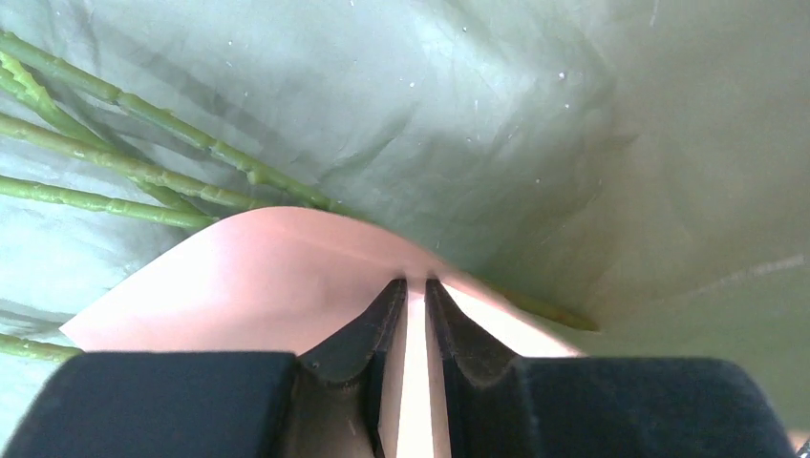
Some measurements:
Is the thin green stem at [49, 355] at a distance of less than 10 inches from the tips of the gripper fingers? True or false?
True
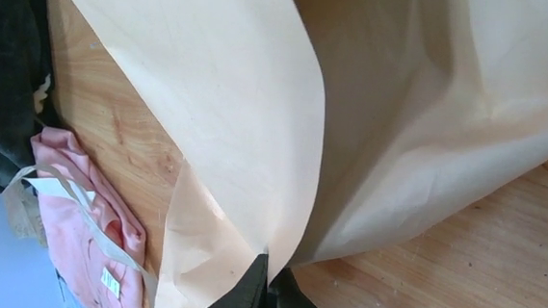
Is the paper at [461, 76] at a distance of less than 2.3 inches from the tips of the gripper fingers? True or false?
False
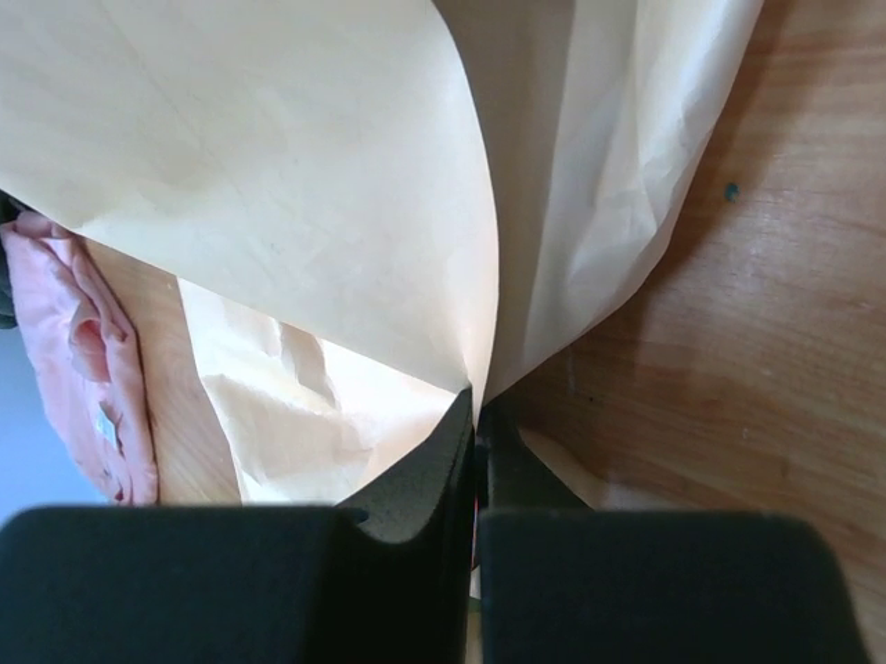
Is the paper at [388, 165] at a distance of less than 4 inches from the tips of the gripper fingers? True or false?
True
